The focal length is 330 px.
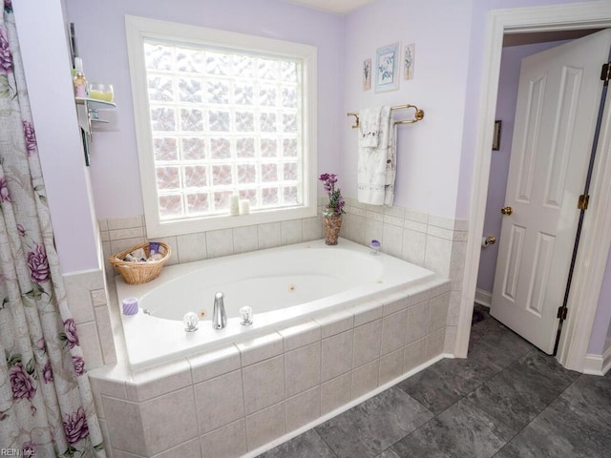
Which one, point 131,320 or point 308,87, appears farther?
point 308,87

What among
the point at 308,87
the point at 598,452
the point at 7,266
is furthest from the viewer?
the point at 308,87

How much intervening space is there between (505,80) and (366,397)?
8.36 ft

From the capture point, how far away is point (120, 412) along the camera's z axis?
1291 mm

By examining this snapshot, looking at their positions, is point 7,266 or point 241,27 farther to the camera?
point 241,27

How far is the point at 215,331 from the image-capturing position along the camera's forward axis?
1.46 m

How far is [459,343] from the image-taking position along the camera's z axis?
2193mm

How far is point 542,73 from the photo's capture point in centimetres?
216

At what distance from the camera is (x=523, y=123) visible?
232 centimetres

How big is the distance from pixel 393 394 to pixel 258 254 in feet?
4.27

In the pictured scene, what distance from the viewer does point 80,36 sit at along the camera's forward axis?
1.80m

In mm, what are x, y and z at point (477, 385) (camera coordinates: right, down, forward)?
(1020, 930, 1956)

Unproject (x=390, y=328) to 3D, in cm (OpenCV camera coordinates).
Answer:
(48, 57, 188)

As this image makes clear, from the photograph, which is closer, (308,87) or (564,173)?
(564,173)

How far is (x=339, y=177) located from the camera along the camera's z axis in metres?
2.91

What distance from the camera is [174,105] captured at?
217 cm

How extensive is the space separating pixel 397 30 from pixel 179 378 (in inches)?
93.3

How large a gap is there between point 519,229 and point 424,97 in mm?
1215

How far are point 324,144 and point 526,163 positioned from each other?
4.87 ft

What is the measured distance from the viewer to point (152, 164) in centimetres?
212

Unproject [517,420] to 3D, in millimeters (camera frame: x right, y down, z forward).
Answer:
(1095, 987, 1704)

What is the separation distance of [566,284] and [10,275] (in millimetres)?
2864

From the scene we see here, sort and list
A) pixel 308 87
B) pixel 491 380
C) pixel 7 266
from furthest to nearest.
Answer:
pixel 308 87 > pixel 491 380 > pixel 7 266
